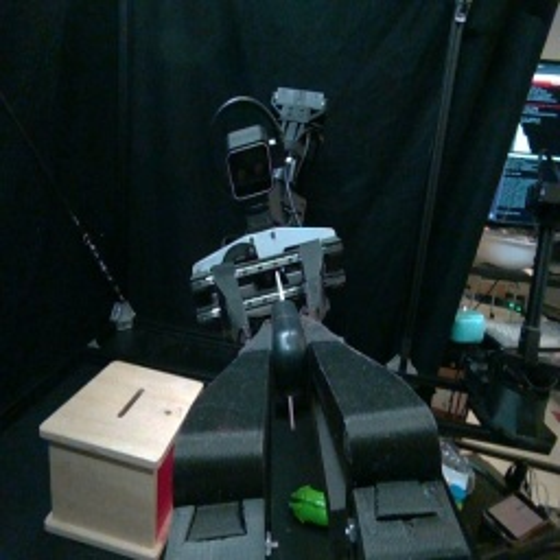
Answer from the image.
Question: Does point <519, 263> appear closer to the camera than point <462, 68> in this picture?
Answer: No

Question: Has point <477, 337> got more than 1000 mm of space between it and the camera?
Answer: No

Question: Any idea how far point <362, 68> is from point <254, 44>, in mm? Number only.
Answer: 238

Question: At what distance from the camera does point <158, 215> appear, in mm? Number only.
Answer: 842

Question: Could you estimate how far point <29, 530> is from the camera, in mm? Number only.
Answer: 402

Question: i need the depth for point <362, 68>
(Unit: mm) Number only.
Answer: 739

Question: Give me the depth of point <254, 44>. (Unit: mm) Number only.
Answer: 753

